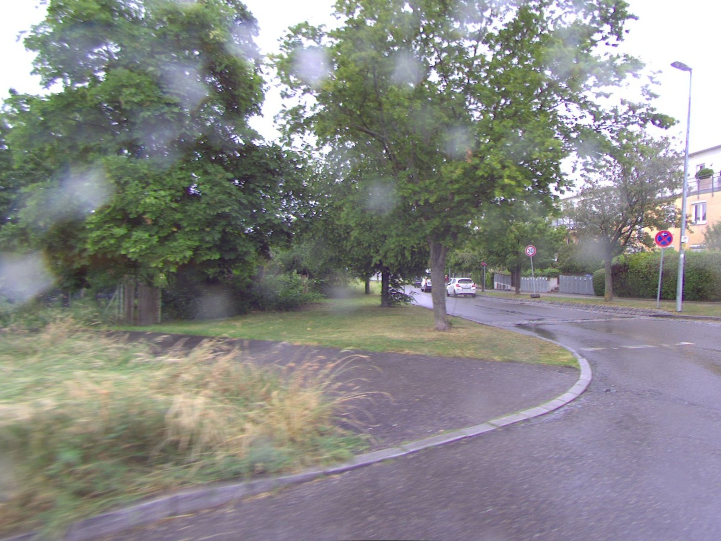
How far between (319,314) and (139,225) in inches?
250

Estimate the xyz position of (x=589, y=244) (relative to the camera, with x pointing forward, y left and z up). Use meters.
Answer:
(18.85, -10.02, 1.12)

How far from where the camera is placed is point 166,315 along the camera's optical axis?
15.3m

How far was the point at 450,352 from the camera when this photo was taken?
791cm

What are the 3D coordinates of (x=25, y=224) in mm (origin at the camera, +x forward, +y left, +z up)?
(12556, 9000, 1179)

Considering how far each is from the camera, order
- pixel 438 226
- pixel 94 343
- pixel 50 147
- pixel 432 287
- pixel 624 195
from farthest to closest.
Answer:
pixel 624 195 → pixel 50 147 → pixel 432 287 → pixel 438 226 → pixel 94 343

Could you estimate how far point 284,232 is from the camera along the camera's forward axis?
17.3 m

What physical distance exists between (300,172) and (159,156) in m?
4.99

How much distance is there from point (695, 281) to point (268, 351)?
20538 millimetres

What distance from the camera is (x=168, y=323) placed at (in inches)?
541

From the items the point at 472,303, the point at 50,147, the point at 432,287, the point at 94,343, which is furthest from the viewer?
the point at 472,303

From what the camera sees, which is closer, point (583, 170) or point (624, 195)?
point (583, 170)

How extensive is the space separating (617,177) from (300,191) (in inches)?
500

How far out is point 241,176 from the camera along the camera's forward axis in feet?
51.2

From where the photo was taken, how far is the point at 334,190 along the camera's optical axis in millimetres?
16785

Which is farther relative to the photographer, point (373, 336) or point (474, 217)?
point (373, 336)

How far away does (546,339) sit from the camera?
30.5 feet

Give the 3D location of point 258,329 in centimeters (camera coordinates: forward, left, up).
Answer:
(1198, 269, -152)

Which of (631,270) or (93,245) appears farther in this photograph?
(631,270)

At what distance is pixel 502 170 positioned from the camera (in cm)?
695

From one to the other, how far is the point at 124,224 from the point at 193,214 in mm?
1840

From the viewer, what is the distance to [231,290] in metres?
16.5

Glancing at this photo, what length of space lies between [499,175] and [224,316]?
10768mm
